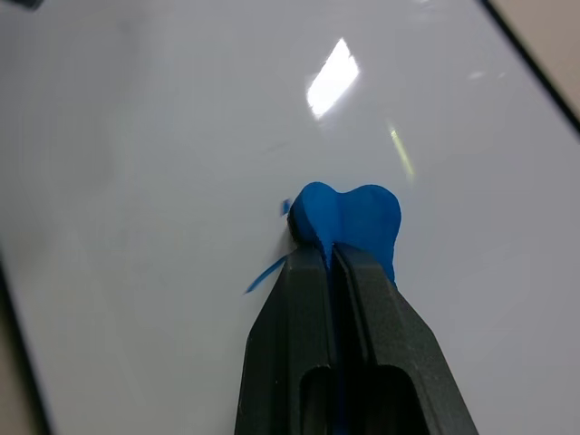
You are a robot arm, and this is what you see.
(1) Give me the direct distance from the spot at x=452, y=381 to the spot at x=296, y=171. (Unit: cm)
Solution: Approx. 7.6 centimetres.
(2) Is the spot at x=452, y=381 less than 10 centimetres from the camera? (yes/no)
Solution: Yes.
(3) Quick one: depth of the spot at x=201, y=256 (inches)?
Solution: Approx. 4.3 inches.
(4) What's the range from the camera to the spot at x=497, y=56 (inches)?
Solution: Approx. 5.2 inches.
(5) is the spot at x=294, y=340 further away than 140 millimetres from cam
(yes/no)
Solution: No.
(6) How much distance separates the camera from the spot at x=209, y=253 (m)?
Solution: Approx. 0.108 metres.
